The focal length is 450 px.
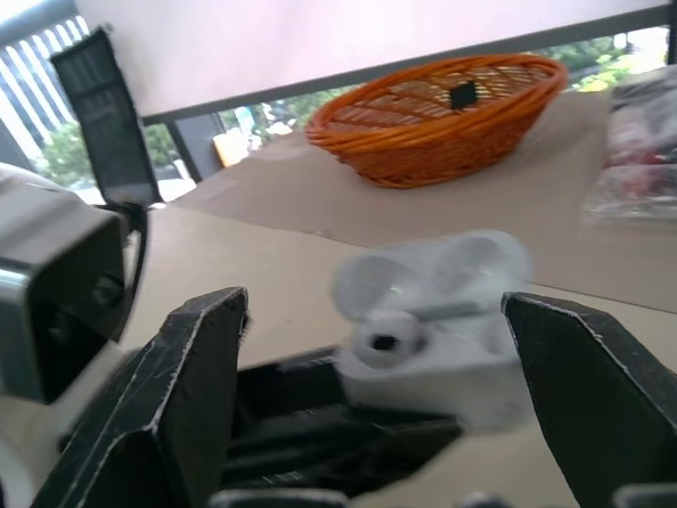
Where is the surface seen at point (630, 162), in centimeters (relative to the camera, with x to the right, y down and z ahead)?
(21.2, -6.7, 31.3)

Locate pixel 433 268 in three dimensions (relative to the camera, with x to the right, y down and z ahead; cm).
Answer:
(2.6, 0.4, 12.1)

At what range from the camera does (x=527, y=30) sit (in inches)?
26.67

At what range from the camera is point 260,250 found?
449 mm

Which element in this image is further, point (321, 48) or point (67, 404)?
point (321, 48)

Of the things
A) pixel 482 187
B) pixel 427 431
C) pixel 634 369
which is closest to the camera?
pixel 634 369

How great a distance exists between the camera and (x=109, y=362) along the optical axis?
5.50 inches

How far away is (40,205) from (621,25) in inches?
29.48

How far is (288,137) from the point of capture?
31.53 inches

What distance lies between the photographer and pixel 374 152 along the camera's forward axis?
39.7 cm

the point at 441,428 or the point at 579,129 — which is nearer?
the point at 441,428

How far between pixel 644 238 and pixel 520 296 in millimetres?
244

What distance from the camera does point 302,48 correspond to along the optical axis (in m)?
0.909

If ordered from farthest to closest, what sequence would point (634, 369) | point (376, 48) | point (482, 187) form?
point (376, 48) > point (482, 187) > point (634, 369)

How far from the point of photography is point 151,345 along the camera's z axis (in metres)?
0.070

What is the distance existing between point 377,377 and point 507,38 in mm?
746

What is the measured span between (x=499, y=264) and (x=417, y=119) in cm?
48.4

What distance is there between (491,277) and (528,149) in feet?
1.257

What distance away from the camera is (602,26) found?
62.0 centimetres

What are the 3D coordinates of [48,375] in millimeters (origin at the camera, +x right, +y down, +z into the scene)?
(-72, 30, 110)

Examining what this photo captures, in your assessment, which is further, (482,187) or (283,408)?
(482,187)

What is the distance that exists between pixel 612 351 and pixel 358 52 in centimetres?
88.0

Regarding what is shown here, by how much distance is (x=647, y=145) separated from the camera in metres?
0.316
